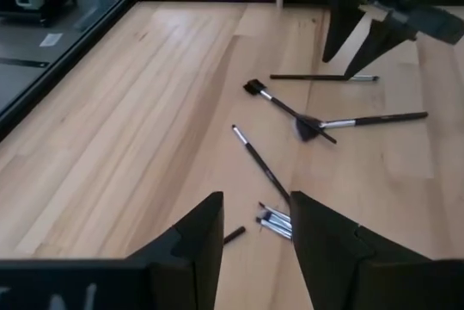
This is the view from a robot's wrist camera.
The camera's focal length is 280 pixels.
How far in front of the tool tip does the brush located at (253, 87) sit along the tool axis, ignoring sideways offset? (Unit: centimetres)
28.8 cm.

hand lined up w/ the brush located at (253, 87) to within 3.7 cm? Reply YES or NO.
YES.

